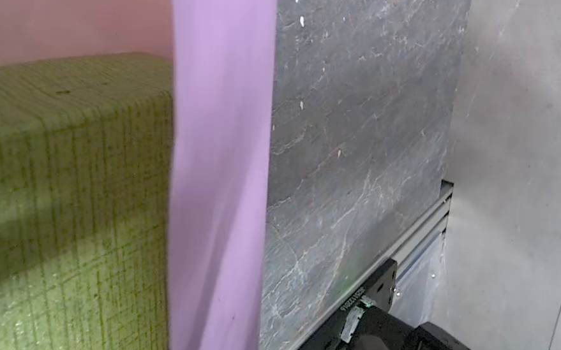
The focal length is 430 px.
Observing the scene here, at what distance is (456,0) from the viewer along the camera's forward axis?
0.502 meters

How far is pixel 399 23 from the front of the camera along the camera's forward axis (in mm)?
398

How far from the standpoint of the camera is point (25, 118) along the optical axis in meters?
0.098

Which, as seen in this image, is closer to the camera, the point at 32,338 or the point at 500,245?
the point at 32,338

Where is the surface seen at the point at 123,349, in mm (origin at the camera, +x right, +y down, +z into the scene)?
(-49, 49, 138)

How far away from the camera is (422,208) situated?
1.982 ft

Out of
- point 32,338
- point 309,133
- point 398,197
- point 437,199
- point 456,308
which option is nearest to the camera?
point 32,338

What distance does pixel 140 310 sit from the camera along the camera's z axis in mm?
139

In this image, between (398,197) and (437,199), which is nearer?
(398,197)

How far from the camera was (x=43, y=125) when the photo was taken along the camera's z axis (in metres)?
0.098

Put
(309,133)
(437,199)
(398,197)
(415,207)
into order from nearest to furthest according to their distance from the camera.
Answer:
(309,133) < (398,197) < (415,207) < (437,199)

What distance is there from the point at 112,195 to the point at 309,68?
0.213 meters

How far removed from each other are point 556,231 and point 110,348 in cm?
65.9

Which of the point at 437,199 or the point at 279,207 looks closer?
the point at 279,207

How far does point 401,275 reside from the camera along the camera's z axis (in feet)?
1.927

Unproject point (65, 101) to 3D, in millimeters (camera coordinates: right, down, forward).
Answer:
(-57, -19, 111)

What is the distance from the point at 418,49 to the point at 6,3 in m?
0.396

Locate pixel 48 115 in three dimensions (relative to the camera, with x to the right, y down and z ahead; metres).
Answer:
(-0.056, -0.014, 0.101)

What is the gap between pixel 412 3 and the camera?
0.408 m

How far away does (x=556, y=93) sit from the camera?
57.2 centimetres

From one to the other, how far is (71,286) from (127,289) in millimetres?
19

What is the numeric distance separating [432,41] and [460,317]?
0.476 metres

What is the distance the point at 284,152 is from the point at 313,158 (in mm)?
41
